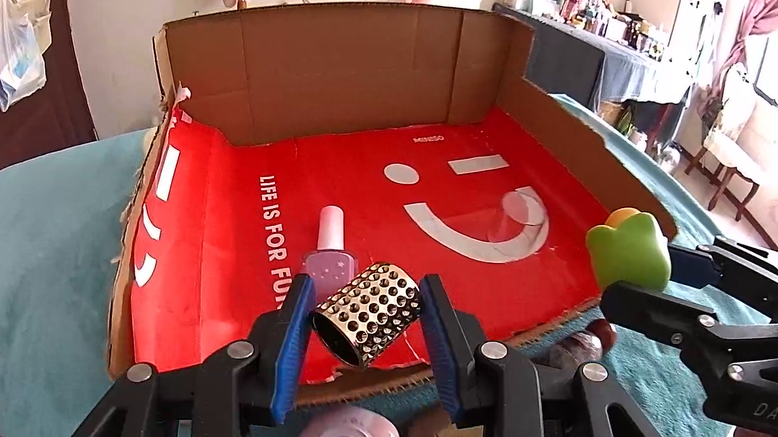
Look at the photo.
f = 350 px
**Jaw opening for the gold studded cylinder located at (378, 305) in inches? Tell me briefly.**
I'd put it at 0.9 inches.

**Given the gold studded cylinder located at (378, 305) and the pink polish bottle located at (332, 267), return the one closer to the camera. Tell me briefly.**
The gold studded cylinder is closer.

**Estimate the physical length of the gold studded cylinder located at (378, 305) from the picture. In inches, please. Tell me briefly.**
Looks like 1.4 inches.

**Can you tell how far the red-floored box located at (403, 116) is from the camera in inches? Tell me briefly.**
It's 14.4 inches away.

